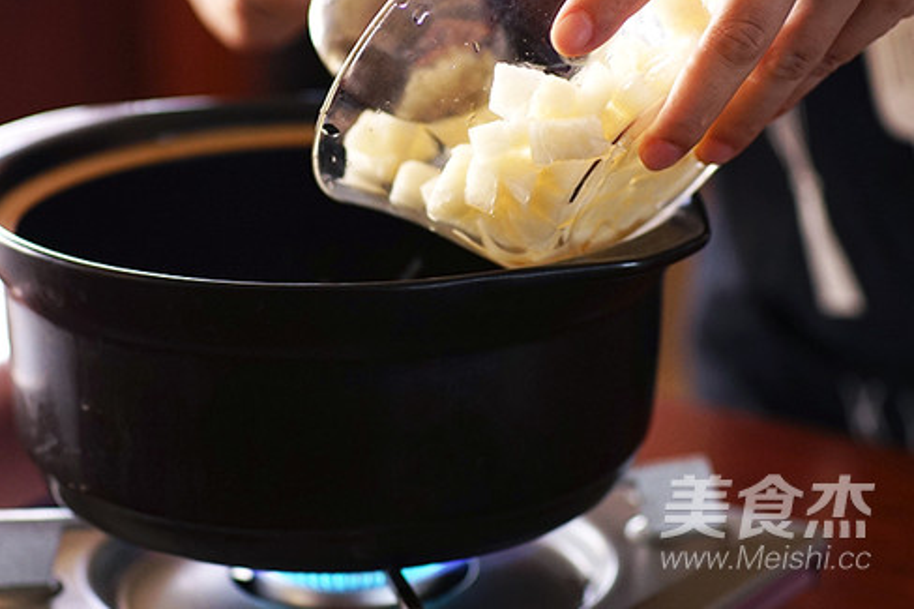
Side to side, the width of the diced white food cube located at (383, 147) is about 2.2 centimetres.
